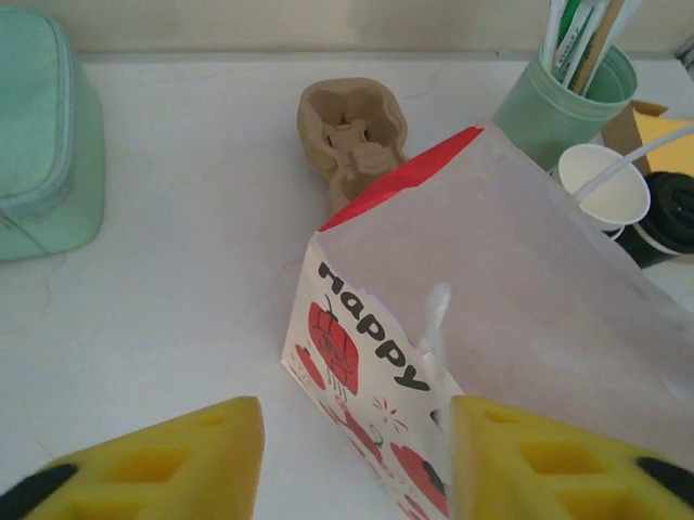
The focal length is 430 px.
fingertip plane to the green cup: 14.9 inches
the brown pulp cup carrier above/below tool axis (wrist cam): up by 0.2 inches
the black lid L/R: right
